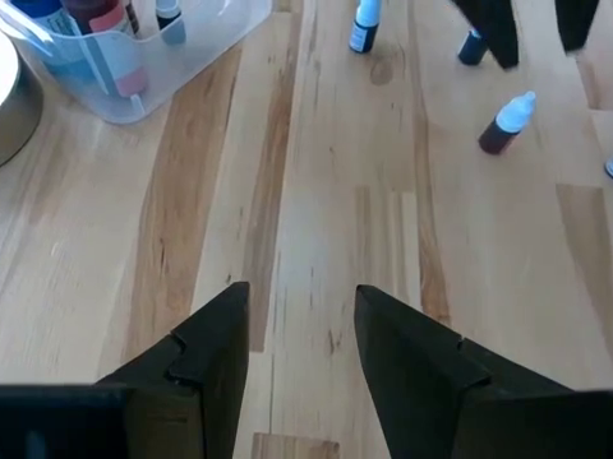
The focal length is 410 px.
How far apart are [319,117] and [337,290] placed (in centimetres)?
13.2

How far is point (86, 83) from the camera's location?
254 mm

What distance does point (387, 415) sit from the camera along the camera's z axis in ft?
0.29

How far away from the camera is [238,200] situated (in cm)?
27.1

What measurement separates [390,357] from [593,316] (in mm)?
232

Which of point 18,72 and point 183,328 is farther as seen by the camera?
point 18,72

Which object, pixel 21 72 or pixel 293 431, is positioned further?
pixel 21 72

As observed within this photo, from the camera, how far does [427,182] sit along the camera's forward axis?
0.953 ft

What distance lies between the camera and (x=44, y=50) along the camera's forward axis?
0.24 meters

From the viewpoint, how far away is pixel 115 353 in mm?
221

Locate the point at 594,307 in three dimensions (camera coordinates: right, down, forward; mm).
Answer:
(172, 47, 260)

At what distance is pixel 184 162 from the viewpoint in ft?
0.92

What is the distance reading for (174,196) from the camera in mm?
268

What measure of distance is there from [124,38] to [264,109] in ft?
0.36

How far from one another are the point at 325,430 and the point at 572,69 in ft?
1.11

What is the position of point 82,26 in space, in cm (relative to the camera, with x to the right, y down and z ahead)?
(-13.7, -12.5, 24.1)

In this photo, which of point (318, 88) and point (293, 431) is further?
point (318, 88)

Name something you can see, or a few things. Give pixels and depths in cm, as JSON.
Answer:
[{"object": "tub", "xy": [196, 54], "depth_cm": 30.0}]
